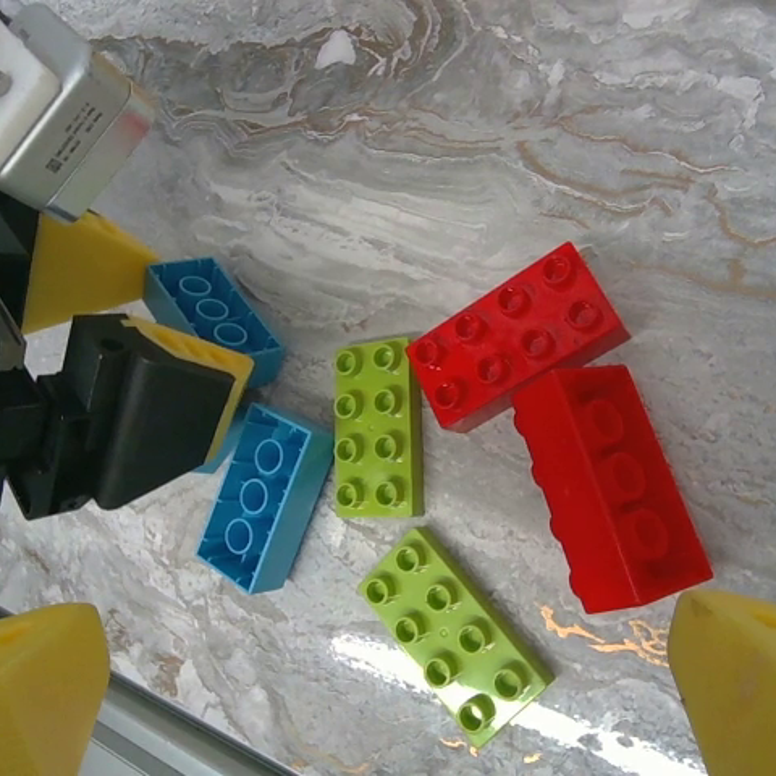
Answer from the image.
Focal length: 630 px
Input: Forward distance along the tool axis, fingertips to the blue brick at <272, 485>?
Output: 12.6 cm.
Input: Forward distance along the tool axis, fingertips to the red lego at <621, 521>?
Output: 6.2 cm.
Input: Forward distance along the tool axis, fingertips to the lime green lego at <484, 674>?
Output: 6.9 cm.
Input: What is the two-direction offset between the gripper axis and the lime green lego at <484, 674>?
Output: Right by 3.1 cm and down by 9.1 cm.
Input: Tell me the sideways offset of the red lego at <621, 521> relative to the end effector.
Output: Right by 6.1 cm.
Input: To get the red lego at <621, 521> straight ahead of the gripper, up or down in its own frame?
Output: Down.
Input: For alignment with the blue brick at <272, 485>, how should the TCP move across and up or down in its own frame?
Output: Left by 4.0 cm and down by 6.0 cm.
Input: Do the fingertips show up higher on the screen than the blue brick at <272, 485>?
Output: No.
